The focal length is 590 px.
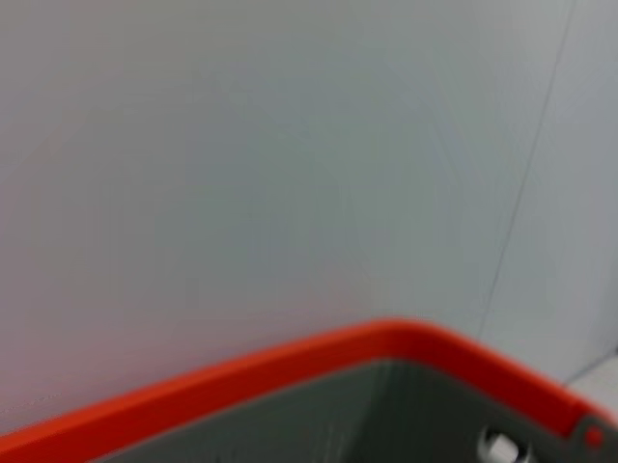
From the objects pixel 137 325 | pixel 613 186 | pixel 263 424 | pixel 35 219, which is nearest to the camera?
pixel 35 219

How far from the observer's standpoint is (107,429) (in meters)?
0.253

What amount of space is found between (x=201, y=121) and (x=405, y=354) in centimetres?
20.2

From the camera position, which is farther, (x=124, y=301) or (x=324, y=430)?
(x=324, y=430)

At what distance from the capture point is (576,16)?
1.352 ft

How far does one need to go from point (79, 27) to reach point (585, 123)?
418 mm

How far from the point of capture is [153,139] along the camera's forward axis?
0.238 m

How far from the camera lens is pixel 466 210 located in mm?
415

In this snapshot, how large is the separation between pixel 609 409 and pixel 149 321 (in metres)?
0.570

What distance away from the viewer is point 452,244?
420mm

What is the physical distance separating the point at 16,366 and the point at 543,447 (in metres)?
0.272

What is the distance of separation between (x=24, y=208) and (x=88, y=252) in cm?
3.2

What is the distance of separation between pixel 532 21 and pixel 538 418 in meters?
0.244

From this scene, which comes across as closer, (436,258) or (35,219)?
(35,219)

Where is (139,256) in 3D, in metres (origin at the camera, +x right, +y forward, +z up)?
(-0.071, 0.255, -0.009)

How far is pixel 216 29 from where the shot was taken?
23.9 centimetres

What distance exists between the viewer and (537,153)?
0.450 meters

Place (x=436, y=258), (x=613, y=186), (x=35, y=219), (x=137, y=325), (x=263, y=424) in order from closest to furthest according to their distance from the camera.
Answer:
(x=35, y=219) < (x=137, y=325) < (x=263, y=424) < (x=436, y=258) < (x=613, y=186)

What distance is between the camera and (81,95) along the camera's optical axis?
0.214 meters

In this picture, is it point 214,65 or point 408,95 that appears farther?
point 408,95

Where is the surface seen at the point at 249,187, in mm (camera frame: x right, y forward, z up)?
(-25, 280, 23)

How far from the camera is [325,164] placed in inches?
12.06

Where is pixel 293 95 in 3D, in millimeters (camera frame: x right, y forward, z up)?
(-5, 275, 66)
